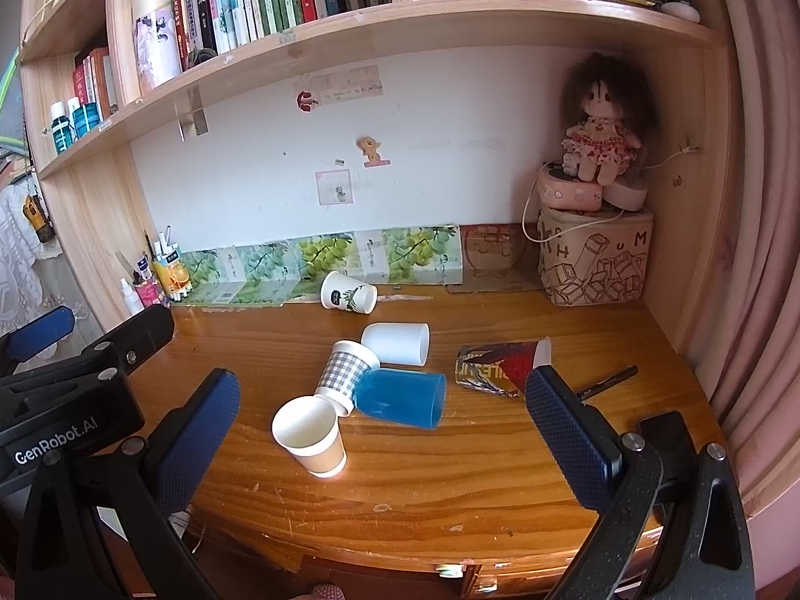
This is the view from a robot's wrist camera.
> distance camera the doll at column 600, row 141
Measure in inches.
16.2
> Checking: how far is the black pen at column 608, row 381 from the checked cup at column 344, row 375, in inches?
13.5
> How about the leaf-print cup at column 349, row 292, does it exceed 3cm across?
Yes.
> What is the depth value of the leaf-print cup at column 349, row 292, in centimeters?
58.9
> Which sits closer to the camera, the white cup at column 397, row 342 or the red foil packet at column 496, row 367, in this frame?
red foil packet
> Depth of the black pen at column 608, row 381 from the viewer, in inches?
14.2
